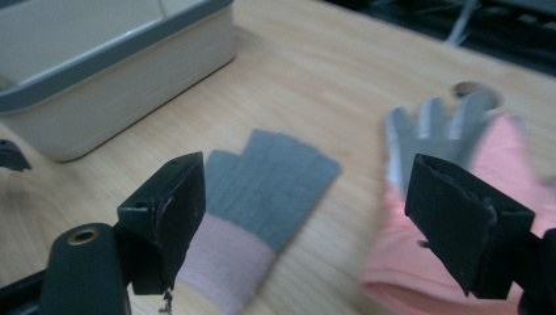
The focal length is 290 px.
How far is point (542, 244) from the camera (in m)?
0.061
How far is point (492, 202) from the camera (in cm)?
6.6
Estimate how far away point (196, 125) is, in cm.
30.3
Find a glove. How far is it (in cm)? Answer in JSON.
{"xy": [266, 184], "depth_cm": 24.3}
